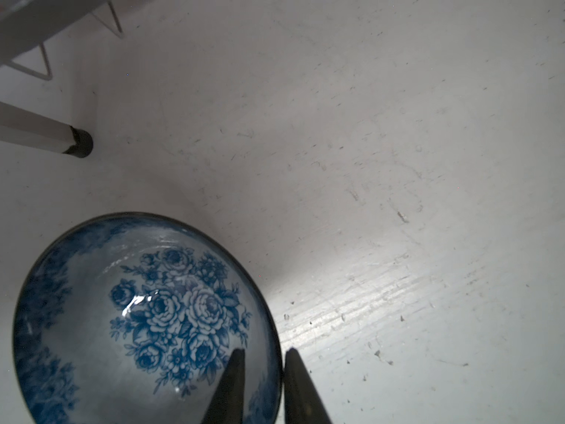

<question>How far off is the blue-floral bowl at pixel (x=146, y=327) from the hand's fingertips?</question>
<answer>7.8 cm</answer>
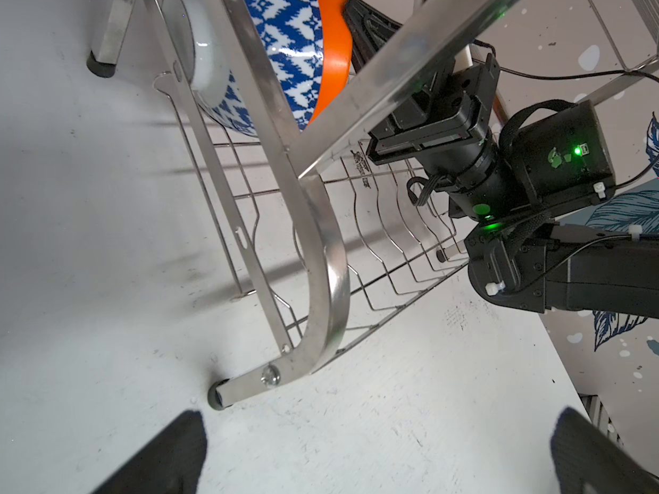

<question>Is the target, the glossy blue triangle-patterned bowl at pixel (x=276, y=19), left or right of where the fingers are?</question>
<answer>left</answer>
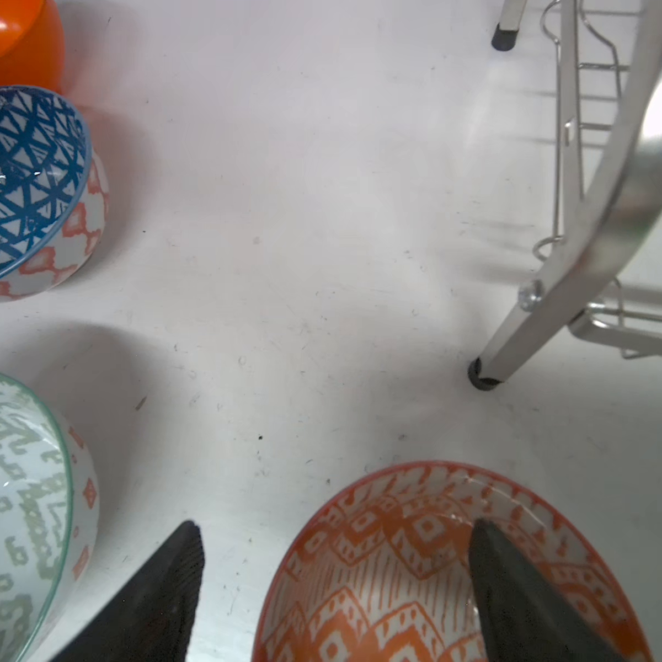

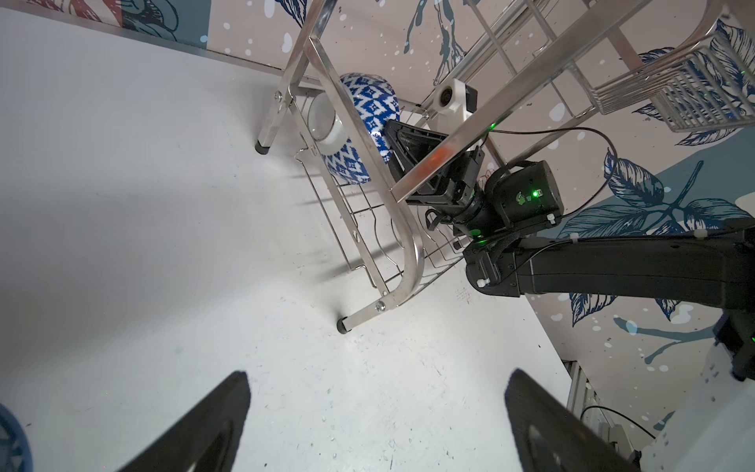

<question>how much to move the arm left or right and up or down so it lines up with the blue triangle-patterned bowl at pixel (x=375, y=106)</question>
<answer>0.3 cm to the right / 7.2 cm up</answer>
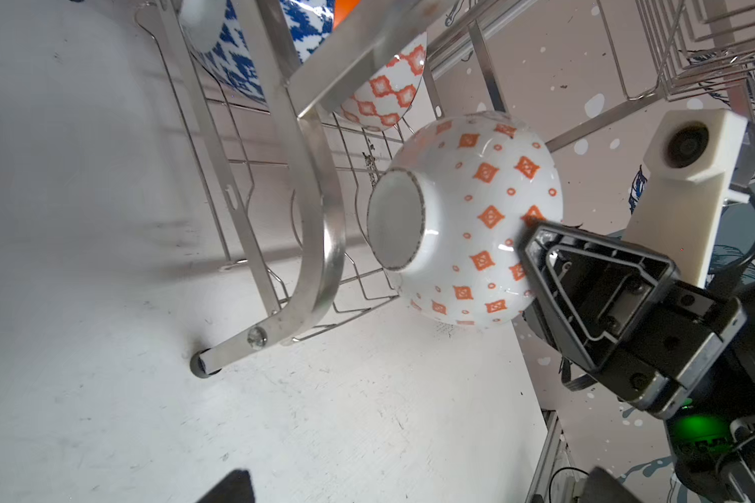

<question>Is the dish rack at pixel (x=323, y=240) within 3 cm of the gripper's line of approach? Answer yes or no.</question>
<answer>no</answer>
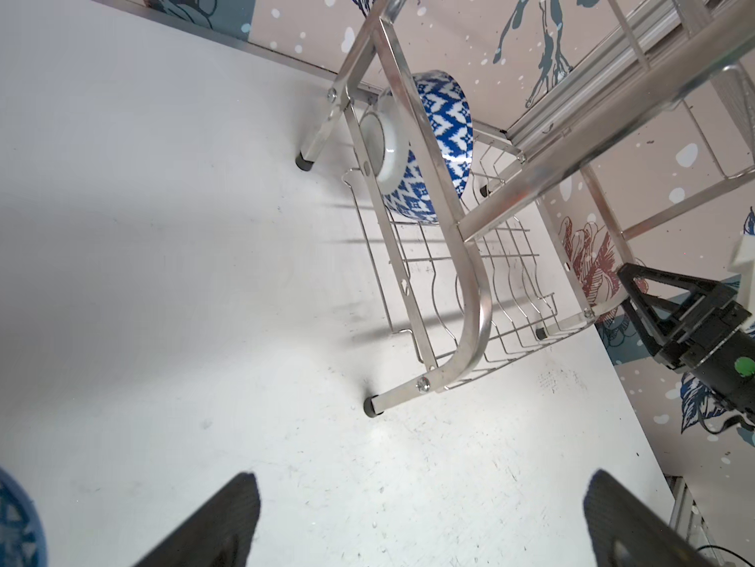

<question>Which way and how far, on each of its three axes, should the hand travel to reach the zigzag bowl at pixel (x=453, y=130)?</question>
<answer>2.8 cm to the right / 7.6 cm up / 20.8 cm forward</answer>
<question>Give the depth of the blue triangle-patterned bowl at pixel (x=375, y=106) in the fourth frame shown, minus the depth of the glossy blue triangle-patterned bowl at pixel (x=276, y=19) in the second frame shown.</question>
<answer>7.7 cm</answer>
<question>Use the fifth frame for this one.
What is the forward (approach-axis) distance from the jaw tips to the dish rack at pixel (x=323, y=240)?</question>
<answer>5.8 cm</answer>
